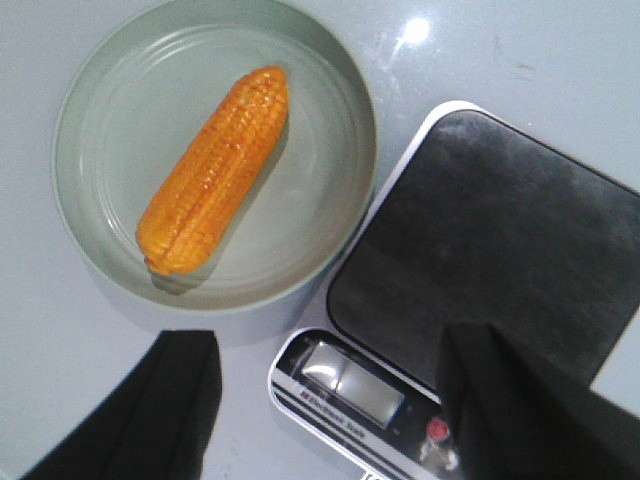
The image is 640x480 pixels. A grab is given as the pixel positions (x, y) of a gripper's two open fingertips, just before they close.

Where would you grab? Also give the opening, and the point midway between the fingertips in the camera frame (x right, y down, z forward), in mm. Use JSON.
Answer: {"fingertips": [[172, 153], [273, 210]], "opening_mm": 73, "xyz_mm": [-57, -28, 297]}

